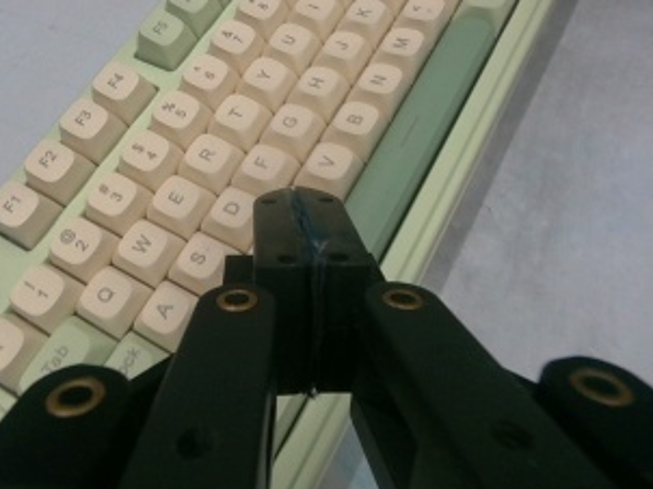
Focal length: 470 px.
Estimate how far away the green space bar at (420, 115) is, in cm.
15.7
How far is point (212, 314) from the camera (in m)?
0.07
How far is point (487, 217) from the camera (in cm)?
16.6
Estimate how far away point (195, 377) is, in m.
0.06
